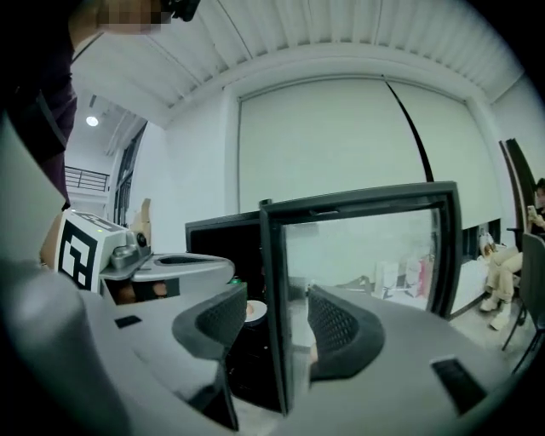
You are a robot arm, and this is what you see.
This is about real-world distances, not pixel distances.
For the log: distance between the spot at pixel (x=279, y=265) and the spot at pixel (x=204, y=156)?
approx. 1.269m
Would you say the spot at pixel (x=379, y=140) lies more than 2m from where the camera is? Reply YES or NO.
NO
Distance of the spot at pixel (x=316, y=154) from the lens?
approx. 0.983m
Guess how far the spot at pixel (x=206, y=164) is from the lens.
approx. 1.065m
